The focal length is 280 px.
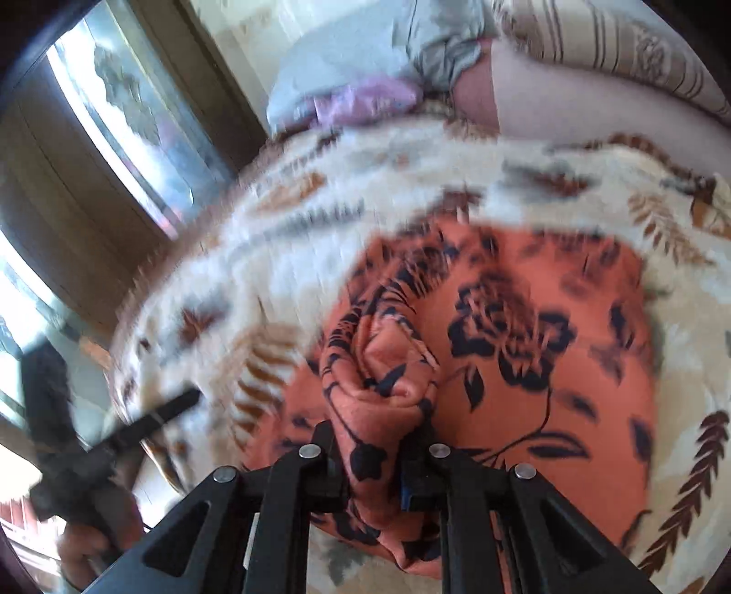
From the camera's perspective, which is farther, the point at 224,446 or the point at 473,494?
the point at 224,446

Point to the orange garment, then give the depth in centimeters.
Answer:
[526,329], 18.1 centimeters

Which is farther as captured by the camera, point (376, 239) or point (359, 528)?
point (376, 239)

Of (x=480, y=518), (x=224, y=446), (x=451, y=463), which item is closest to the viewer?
(x=480, y=518)

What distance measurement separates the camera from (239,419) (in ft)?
0.729

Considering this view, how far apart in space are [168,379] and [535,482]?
0.373m

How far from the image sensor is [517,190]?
289 millimetres

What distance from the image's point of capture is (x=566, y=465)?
122 mm

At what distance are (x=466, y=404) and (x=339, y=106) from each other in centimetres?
56.6

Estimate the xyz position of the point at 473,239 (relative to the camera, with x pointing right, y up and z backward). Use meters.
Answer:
(0.097, 0.076, -0.244)

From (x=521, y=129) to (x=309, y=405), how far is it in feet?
1.810

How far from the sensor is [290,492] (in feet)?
0.204

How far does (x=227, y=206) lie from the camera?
50.9cm

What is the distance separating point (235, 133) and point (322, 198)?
0.811 meters

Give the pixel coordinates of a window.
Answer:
[124, 119]

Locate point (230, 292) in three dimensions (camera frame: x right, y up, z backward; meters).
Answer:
(-0.178, 0.036, -0.329)

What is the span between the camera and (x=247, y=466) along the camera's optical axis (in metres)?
0.186

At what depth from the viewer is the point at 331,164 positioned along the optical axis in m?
0.448

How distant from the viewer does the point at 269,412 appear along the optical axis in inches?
8.63
